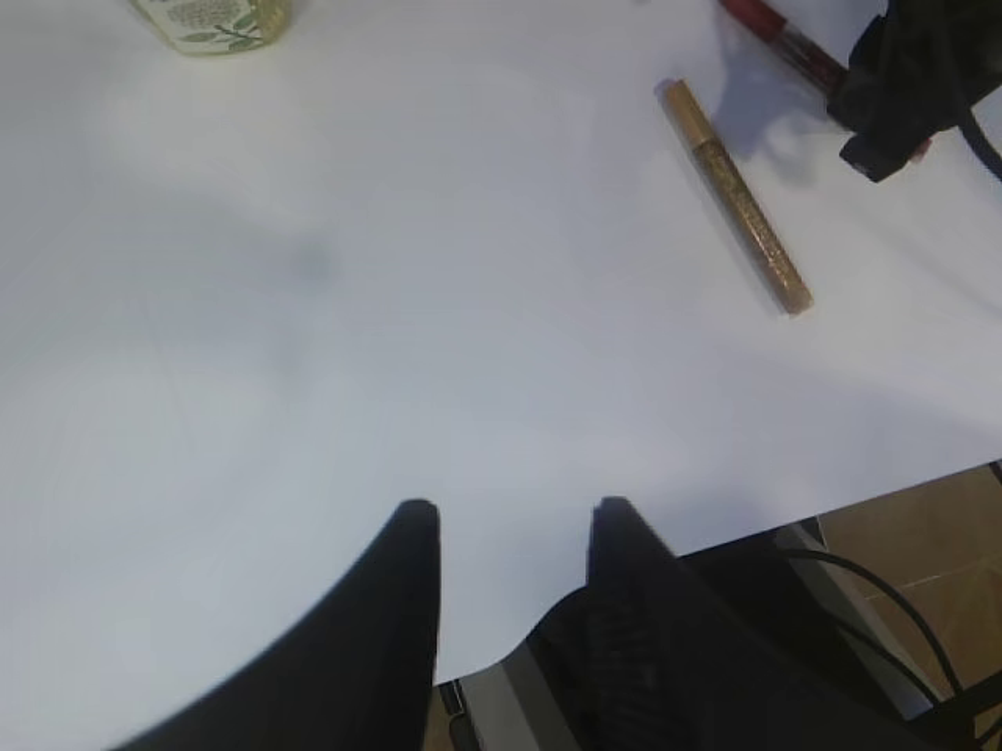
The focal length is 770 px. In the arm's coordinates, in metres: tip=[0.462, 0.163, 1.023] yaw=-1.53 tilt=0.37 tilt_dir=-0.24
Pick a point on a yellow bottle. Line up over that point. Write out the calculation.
Yellow bottle: at (199, 27)
Spot straight below the gripper: (453, 409)
Error right in the picture ≈ -0.110 m
Error up in the picture ≈ 0.165 m
Picture right, in the arm's axes = (cos(yaw), sin(yaw)) = (cos(-1.53), sin(-1.53)) = (0.041, -0.999)
Picture up, in the arm's axes = (-sin(yaw), cos(yaw)) = (0.999, 0.041)
Move = error right × picture right + error up × picture up = -0.110 × (0.041, -0.999) + 0.165 × (0.999, 0.041) = (0.160, 0.117) m
Target = tip + move = (0.462, 0.163) + (0.160, 0.117) = (0.622, 0.280) m
Distance to move = √(0.160² + 0.117²) = 0.198 m
Lined up before the move (within 0.02 m)? 0.198 ≥ 0.02, so no
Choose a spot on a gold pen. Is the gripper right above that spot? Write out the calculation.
Gold pen: at (711, 155)
Spot straight below the gripper: (453, 409)
Error right in the picture ≈ 0.123 m
Error up in the picture ≈ 0.125 m
Picture right, in the arm's axes = (cos(yaw), sin(yaw)) = (cos(-1.53), sin(-1.53)) = (0.041, -0.999)
Picture up, in the arm's axes = (-sin(yaw), cos(yaw)) = (0.999, 0.041)
Move = error right × picture right + error up × picture up = 0.123 × (0.041, -0.999) + 0.125 × (0.999, 0.041) = (0.130, -0.118) m
Target = tip + move = (0.462, 0.163) + (0.130, -0.118) = (0.592, 0.045) m
Distance to move = √(0.130² + (-0.118)²) = 0.176 m
Lined up (within 0.02 m)? 0.176 ≥ 0.02, so no
